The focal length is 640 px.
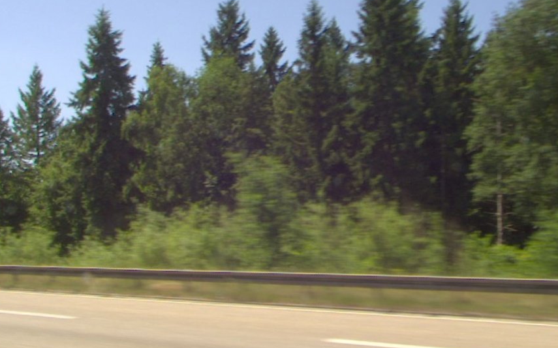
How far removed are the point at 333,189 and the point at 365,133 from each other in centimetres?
510

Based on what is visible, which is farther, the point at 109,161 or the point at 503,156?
the point at 109,161

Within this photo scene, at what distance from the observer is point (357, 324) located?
12042mm

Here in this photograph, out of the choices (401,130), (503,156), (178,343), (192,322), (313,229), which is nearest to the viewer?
(178,343)

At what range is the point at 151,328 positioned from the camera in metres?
11.5

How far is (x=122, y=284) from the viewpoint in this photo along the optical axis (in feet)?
64.1

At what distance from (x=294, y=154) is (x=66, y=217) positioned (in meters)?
28.6

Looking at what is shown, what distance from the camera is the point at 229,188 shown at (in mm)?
60592

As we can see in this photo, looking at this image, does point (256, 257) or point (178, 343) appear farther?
point (256, 257)

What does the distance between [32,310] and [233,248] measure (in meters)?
12.0

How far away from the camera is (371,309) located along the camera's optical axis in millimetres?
14534

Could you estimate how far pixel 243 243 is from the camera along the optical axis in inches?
877

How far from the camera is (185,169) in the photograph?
60266mm

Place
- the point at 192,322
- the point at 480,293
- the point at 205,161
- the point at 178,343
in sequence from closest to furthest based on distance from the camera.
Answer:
1. the point at 178,343
2. the point at 192,322
3. the point at 480,293
4. the point at 205,161

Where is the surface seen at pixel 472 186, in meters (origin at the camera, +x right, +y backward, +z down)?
(15.09, -50.16, 0.92)

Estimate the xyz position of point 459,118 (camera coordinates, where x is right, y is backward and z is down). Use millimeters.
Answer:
(13934, -50054, -4100)

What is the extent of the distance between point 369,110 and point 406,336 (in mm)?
39321

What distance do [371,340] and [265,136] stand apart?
170 feet

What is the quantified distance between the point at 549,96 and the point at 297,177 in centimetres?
1938

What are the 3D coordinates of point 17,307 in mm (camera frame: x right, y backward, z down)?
(-6403, -15483, 3129)

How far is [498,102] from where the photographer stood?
4110cm

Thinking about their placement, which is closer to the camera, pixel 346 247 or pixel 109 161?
pixel 346 247

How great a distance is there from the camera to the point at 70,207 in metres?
65.7
